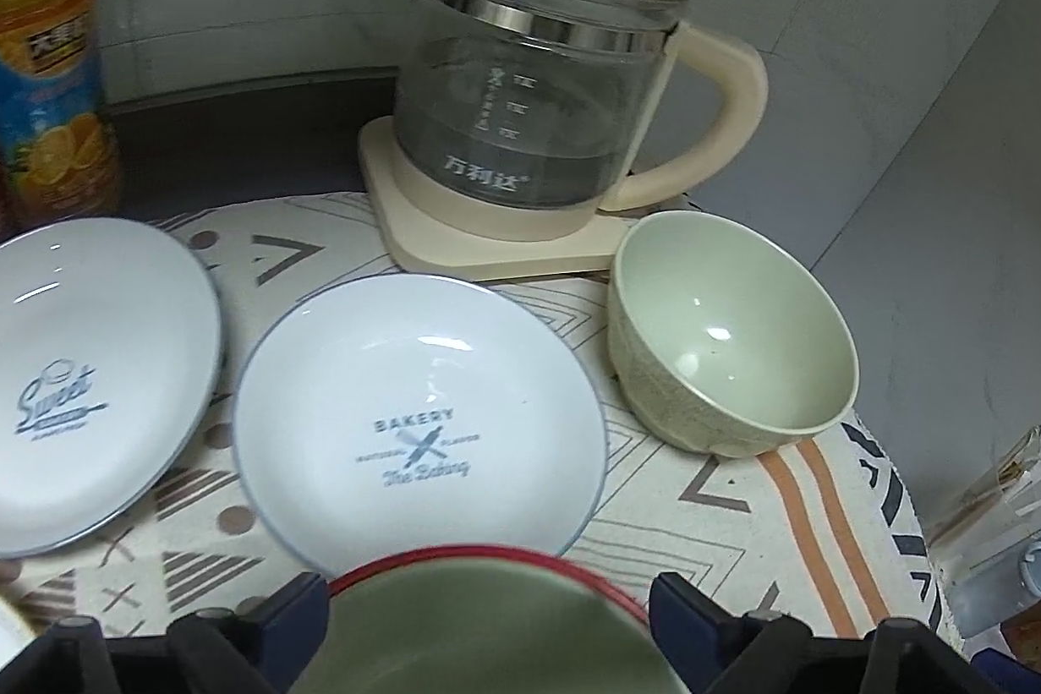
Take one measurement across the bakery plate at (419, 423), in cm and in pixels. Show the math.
Actual size ≈ 17.9 cm
Edges: (234, 439), (600, 401)
Size in the image = sqrt((600 - 234)^2 + (439 - 401)^2) = 368 px
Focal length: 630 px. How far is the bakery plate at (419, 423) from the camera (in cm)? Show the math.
Distance = focal length * actual size / size in the image = 630 * 17.9 / 368 = 30.6 cm
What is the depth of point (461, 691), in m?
0.229
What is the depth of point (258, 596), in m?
0.260
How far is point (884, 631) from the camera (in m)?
0.087
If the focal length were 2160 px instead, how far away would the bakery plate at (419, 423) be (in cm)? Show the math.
Distance = focal length * actual size / size in the image = 2160 * 17.9 / 368 = 105.1 cm
